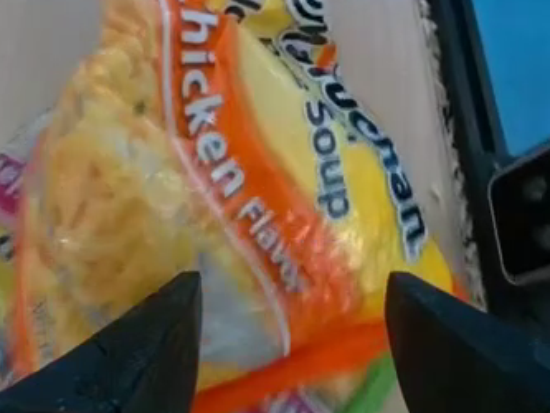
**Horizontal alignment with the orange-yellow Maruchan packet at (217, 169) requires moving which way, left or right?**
left

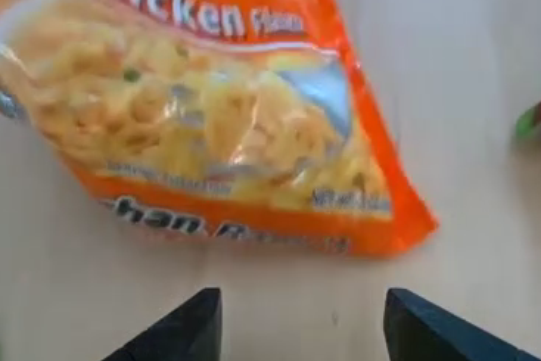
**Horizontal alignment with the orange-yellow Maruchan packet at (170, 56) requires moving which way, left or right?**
left

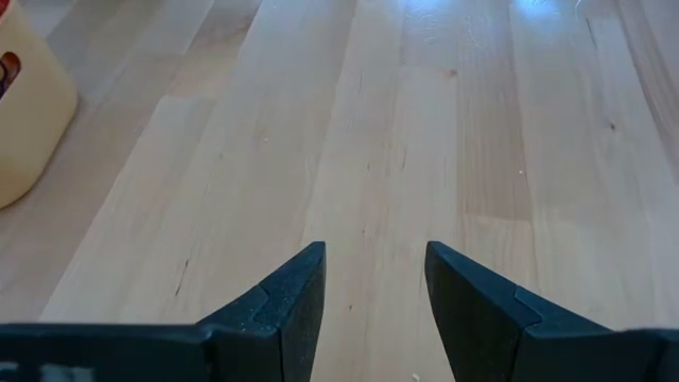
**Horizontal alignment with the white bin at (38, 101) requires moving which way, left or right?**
left

